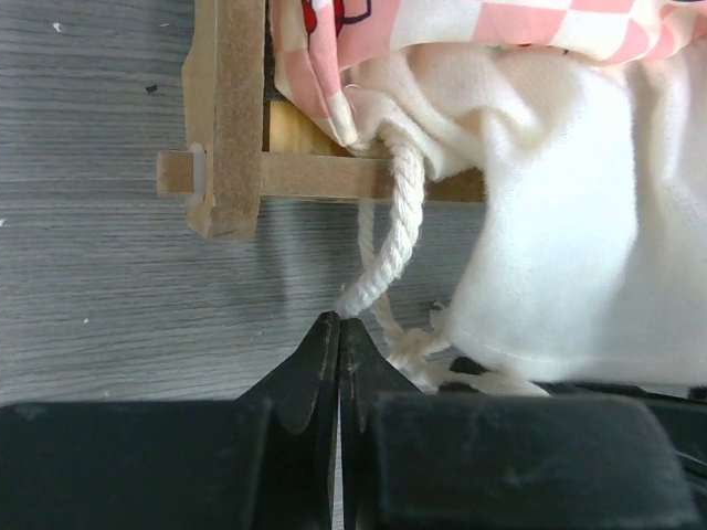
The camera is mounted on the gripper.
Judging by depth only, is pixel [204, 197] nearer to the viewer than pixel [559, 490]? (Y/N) N
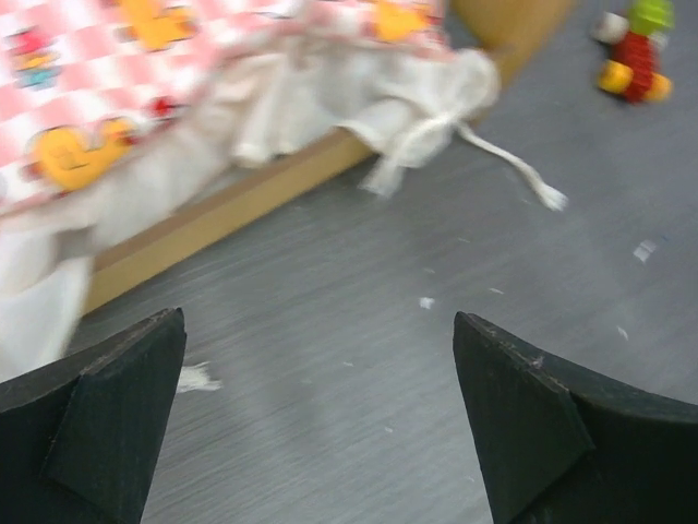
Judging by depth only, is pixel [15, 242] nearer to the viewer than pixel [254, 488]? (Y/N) Y
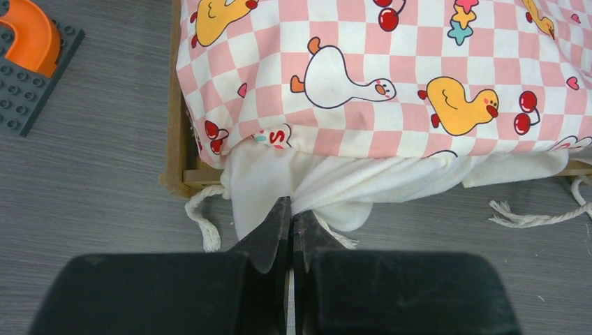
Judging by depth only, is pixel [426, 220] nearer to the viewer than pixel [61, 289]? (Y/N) N
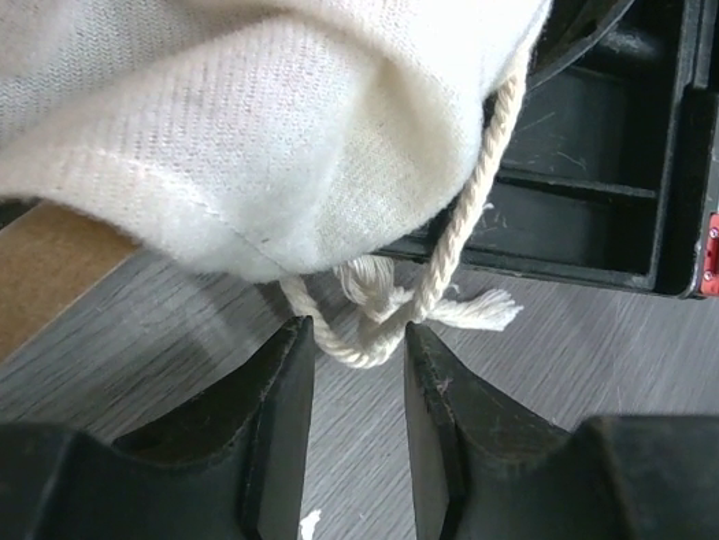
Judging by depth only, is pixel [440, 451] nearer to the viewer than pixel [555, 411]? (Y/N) Y
